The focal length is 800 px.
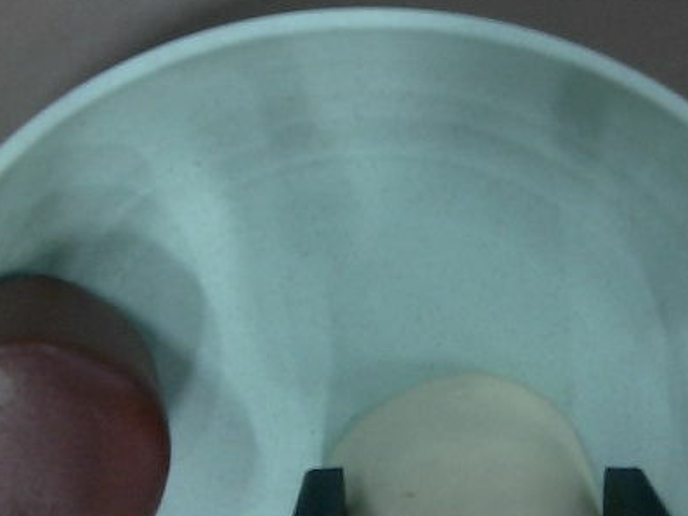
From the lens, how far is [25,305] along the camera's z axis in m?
0.155

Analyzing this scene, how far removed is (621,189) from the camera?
155 millimetres

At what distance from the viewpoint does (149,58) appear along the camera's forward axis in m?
0.134

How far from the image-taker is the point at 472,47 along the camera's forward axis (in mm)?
134

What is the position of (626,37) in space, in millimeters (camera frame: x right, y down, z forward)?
(55, -43, 152)

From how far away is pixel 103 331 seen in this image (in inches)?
6.11

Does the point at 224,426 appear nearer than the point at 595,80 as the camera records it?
No

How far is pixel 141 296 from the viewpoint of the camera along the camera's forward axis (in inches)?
6.87

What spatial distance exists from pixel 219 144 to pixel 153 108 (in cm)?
1.6

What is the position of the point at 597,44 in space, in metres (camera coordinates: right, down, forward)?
(0.050, -0.042, 0.153)

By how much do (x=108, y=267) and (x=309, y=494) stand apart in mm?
63

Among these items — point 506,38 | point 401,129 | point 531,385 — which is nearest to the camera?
point 506,38

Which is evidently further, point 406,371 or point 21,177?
point 406,371

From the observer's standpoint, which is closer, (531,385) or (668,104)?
(668,104)

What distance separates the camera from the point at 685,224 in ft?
0.504

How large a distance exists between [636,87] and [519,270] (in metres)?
0.050

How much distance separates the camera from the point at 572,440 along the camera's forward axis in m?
0.175

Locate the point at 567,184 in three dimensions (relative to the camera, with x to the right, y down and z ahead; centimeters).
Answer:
(4.5, -1.5, 15.8)

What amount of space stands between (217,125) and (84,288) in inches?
1.79

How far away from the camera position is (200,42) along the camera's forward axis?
13.3 cm

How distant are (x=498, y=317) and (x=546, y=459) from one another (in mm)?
32

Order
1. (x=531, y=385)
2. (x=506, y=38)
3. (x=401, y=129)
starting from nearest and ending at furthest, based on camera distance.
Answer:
(x=506, y=38)
(x=401, y=129)
(x=531, y=385)

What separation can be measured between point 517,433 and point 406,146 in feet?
0.200
